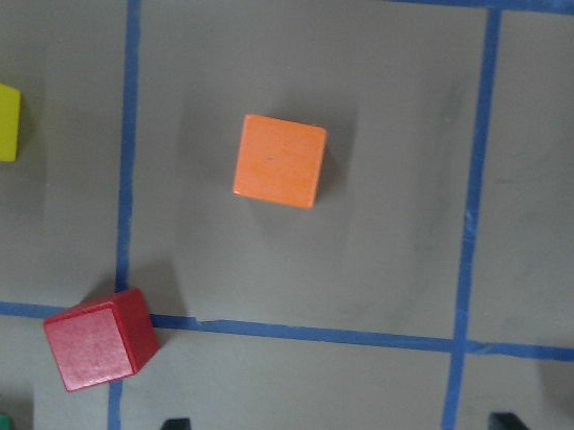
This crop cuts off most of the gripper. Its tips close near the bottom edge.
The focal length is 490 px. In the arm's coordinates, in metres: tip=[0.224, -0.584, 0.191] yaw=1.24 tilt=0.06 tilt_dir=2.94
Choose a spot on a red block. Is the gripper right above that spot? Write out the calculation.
Red block: pixel (102, 340)
Going straight down, the gripper lands at: (320, 318)
Error right in the picture: about -0.138 m
Error up in the picture: about -0.002 m
Picture right, in the arm's axes = (cos(yaw), sin(yaw)) = (cos(1.24), sin(1.24)) = (0.325, 0.946)
Picture up, in the arm's axes = (-sin(yaw), cos(yaw)) = (-0.946, 0.325)
Move = error right * picture right + error up * picture up = -0.138 * (0.325, 0.946) + (-0.002) * (-0.946, 0.325) = (-0.043, -0.131) m
Target = tip + move = (0.224, -0.584) + (-0.043, -0.131) = (0.181, -0.715) m
Distance to move = sqrt((-0.043)^2 + (-0.131)^2) = 0.138 m
Lined up (within 0.02 m)? 0.138 >= 0.02, so no
